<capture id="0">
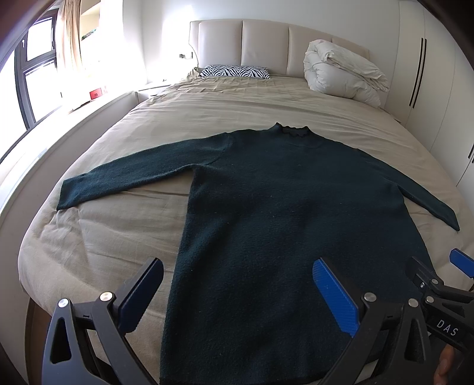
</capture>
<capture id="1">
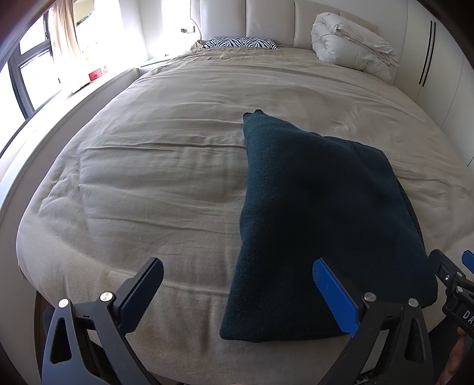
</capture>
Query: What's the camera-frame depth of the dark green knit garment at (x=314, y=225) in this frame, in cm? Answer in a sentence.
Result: The dark green knit garment at (x=314, y=225) sits about 14.1 cm away.
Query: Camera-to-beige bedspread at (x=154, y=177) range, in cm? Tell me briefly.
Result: 21.7 cm or so.
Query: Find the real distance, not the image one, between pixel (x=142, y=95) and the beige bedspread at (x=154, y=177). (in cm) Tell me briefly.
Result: Straight line: 38.2 cm.
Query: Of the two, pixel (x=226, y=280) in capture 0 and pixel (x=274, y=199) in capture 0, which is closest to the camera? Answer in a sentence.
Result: It's pixel (x=226, y=280) in capture 0.
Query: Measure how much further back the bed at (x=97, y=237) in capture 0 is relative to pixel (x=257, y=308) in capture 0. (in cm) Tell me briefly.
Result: Around 4.3 cm, I think.
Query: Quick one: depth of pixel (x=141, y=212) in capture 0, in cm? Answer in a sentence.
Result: It's 26.0 cm away.
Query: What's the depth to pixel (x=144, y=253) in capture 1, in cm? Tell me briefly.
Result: Looks like 16.1 cm.
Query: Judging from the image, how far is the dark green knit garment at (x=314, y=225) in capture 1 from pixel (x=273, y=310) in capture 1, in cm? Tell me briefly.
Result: 7.5 cm
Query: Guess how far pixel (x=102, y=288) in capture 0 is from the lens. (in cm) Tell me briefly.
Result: Close to 17.1 cm.
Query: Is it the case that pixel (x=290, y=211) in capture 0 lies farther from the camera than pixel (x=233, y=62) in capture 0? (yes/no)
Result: no
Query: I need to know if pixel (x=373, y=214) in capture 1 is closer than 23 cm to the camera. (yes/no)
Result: yes
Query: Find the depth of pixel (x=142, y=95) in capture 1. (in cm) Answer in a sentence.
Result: It's roughly 40.6 cm from the lens.
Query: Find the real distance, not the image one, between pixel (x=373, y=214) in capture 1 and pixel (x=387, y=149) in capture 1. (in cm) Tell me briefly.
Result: About 25.2 cm apart.
